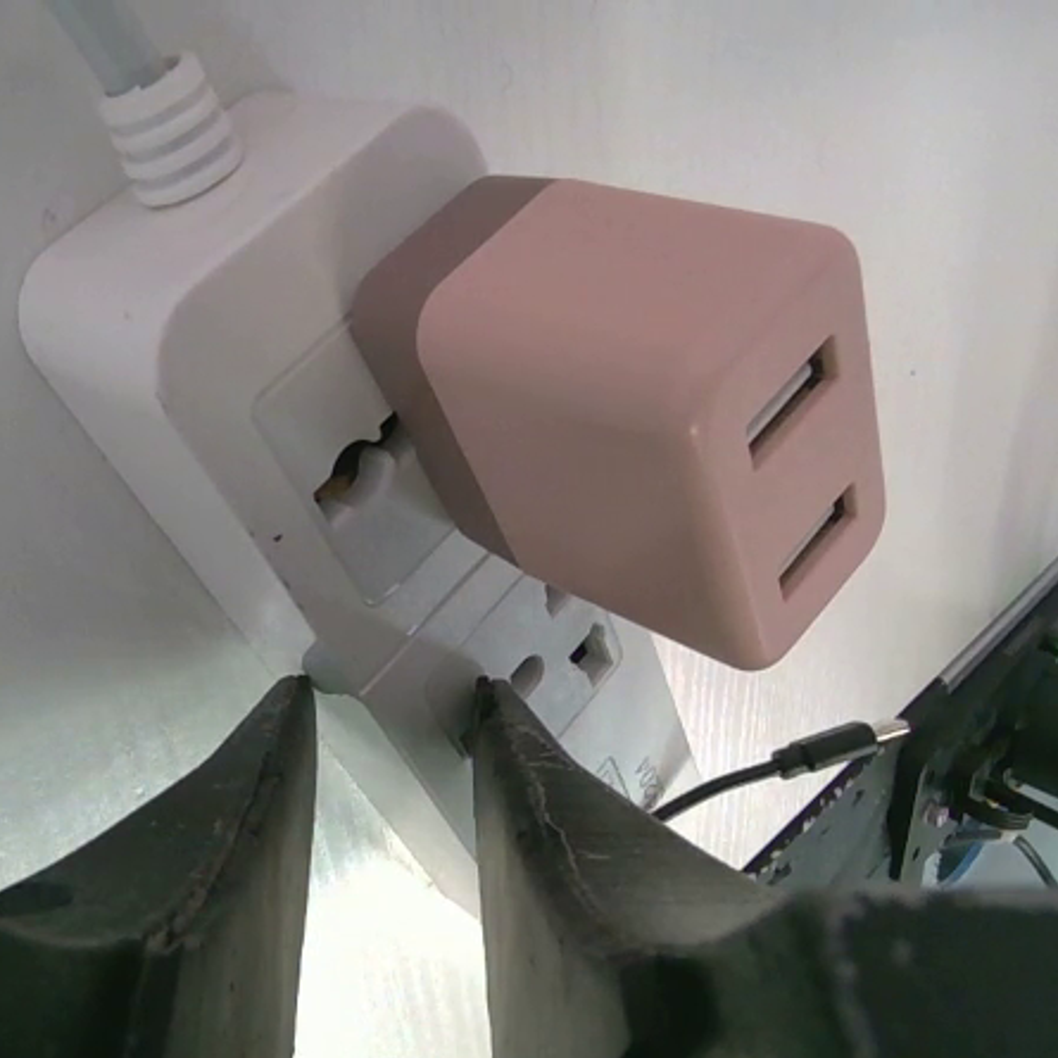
Question: Taking x as the pixel column, increasing rightward, which object would argmin over x return: the white power strip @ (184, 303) or the plug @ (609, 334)?
Answer: the white power strip

Question: Suppose the white power strip moved straight down the image without any sideways drift. Would it end up in the right half of the frame?
Answer: no

